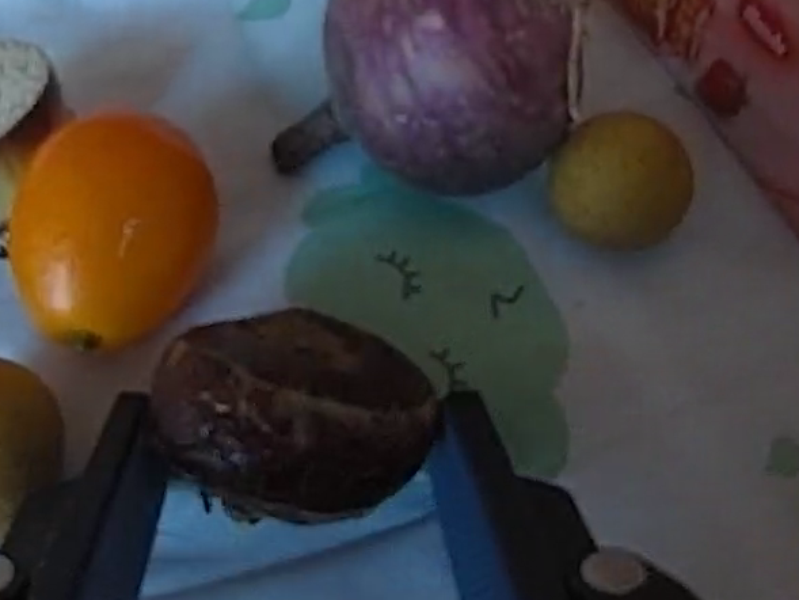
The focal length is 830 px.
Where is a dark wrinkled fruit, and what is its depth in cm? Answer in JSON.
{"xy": [292, 416], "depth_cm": 9.4}
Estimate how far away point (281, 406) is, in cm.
9.4
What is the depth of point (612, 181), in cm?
13.6
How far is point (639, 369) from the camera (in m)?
0.130
